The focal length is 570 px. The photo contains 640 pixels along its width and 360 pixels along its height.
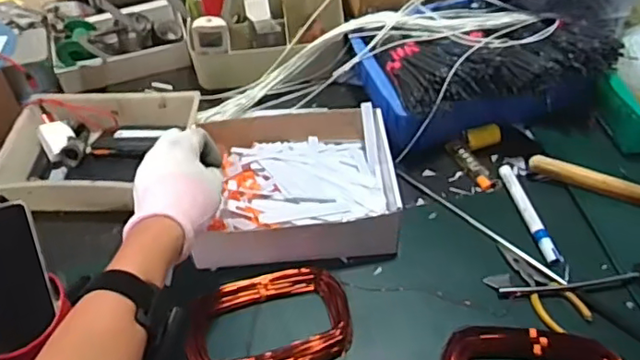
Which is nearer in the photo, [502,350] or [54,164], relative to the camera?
[502,350]

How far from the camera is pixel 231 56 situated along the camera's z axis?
85.1 cm

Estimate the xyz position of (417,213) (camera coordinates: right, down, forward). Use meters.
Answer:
(0.122, 0.042, 0.723)

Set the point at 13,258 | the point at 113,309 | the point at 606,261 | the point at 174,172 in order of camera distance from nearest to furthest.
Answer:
the point at 113,309
the point at 174,172
the point at 13,258
the point at 606,261

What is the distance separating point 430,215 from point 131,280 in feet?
1.317

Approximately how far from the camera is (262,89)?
845 mm

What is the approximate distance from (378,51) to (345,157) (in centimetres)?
16.7

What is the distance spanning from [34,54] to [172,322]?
601 mm

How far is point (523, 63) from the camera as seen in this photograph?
2.353 feet

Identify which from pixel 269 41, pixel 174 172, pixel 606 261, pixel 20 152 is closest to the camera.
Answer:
pixel 174 172

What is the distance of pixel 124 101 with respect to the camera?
2.641 feet

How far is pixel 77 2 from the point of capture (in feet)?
3.408

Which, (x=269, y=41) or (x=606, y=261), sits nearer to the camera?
(x=606, y=261)

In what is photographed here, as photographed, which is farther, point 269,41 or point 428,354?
point 269,41

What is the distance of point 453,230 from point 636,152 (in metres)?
0.292

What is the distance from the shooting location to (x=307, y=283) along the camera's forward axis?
2.117ft

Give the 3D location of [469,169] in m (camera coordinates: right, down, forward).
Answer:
(0.198, -0.014, 0.770)

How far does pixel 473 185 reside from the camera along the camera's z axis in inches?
29.73

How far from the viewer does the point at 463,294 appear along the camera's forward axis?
65.3cm

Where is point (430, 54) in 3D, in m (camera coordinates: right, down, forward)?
(0.144, -0.164, 0.762)

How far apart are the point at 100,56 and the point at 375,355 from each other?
2.042ft

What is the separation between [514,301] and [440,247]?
10.3cm

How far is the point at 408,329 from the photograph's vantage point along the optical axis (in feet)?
2.036
